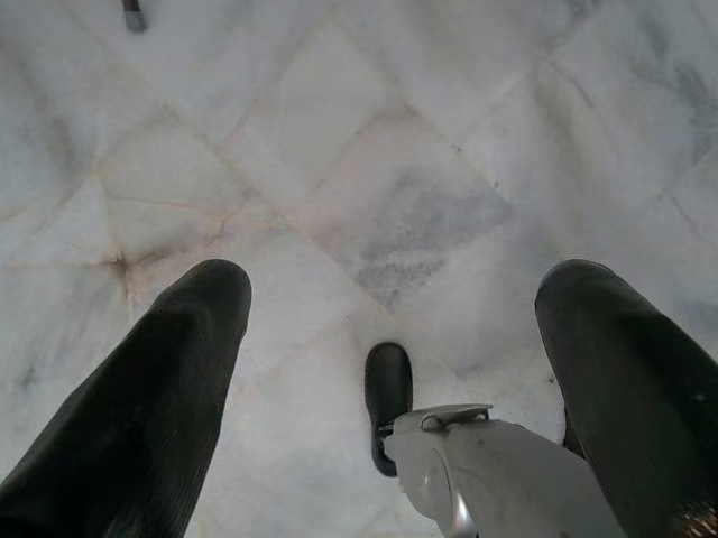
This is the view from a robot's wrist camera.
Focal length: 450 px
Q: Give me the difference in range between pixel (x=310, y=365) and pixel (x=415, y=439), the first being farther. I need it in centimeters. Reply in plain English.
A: Pixel (x=310, y=365) sits 27.5 centimetres further back.
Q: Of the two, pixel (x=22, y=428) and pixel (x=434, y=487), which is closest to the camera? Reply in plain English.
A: Pixel (x=434, y=487) is closer to the camera.
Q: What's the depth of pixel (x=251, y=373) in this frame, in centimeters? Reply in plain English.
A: 65.9 centimetres, roughly.
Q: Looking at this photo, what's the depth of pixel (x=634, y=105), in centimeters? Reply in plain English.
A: I'd say 67.2 centimetres.
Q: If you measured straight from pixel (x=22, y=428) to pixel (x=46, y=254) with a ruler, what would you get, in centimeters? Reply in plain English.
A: ~25.9 centimetres
